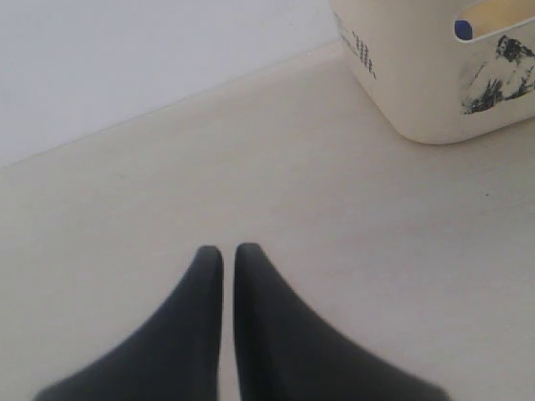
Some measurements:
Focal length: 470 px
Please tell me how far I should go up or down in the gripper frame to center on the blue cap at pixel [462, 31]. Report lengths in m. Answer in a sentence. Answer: The TCP, moving up or down in gripper coordinates to center on the blue cap at pixel [462, 31], needs to go 0.048 meters up.
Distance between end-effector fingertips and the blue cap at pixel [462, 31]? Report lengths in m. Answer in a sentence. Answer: The distance from the fingertips to the blue cap at pixel [462, 31] is 0.328 meters.
